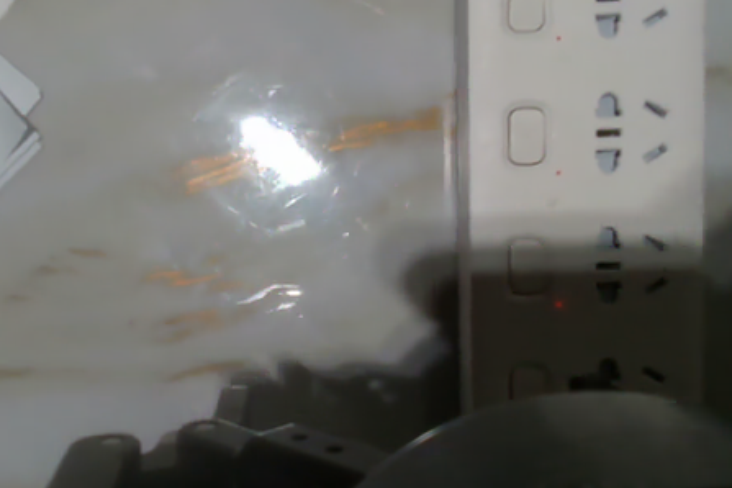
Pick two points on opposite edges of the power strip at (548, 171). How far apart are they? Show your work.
Actual size ≈ 7.4 cm
Edges: (459, 171), (701, 171)
Apparent size = 701 − 459 = 242 px
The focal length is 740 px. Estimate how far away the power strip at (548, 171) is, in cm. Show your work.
Distance from the camera = focal length × actual size / apparent size = 740 × 7.4 / 242 = 22.6 cm
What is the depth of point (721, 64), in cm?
25.9
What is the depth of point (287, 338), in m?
0.276
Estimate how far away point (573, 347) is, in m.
0.239
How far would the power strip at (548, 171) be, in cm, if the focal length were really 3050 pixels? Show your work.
Distance from the camera = focal length × actual size / apparent size = 3050 × 7.4 / 242 = 93.3 cm
